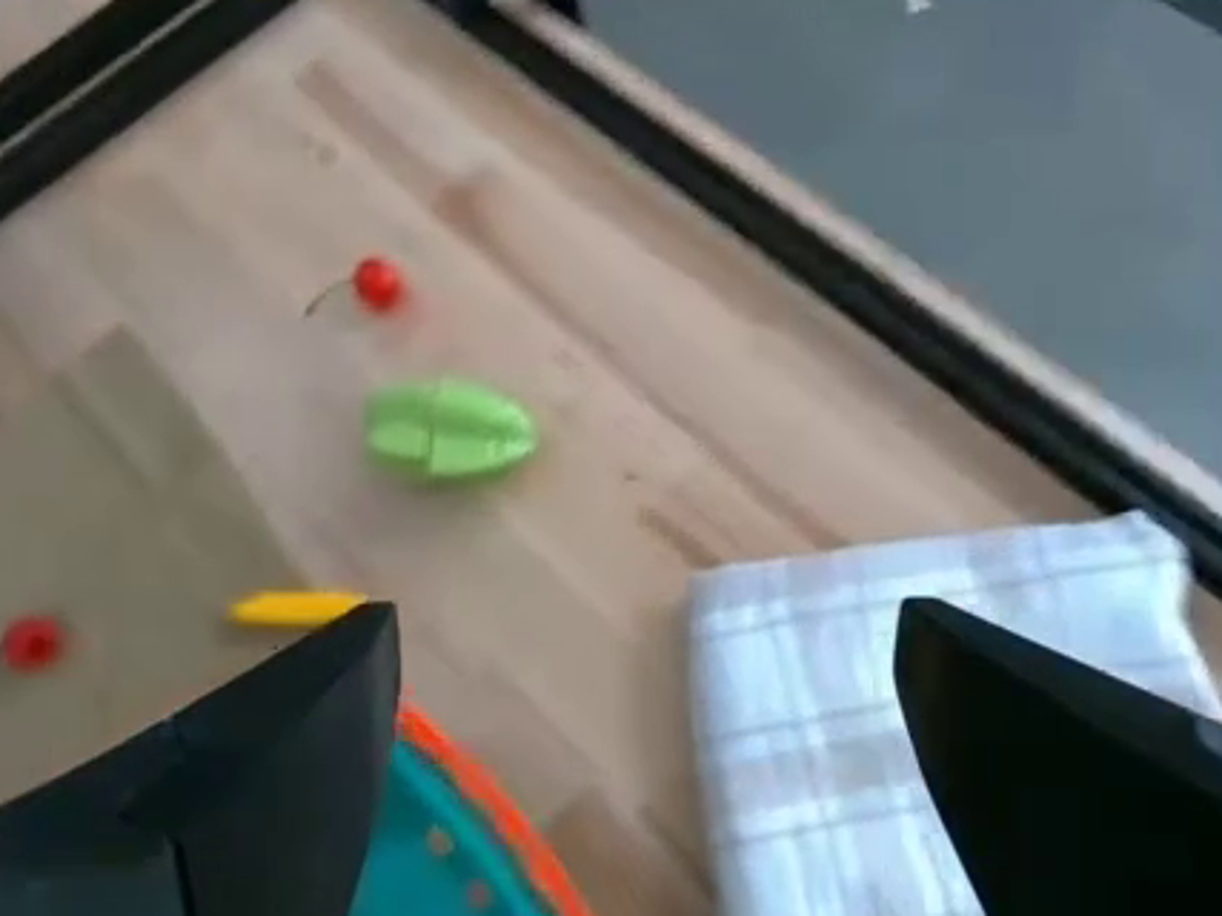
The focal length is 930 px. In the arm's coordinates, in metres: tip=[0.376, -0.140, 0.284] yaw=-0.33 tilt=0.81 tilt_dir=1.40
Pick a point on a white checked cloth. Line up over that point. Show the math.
White checked cloth: pixel (848, 905)
Going straight down, the gripper lands at: (713, 826)
Gap right in the picture ≈ 0.048 m
Gap up in the picture ≈ -0.028 m
Picture right, in the arm's axes = (cos(yaw), sin(yaw)) = (cos(-0.33), sin(-0.33)) = (0.946, -0.324)
Picture up, in the arm's axes = (-sin(yaw), cos(yaw)) = (0.324, 0.946)
Move = gap right * picture right + gap up * picture up = 0.048 * (0.946, -0.324) + (-0.028) * (0.324, 0.946) = (0.036, -0.042) m
Target = tip + move = (0.376, -0.140) + (0.036, -0.042) = (0.412, -0.182) m
Distance to move = sqrt(0.036^2 + (-0.042)^2) = 0.055 m
Lined up to begin with (within 0.02 m)? 0.055 >= 0.02, so no
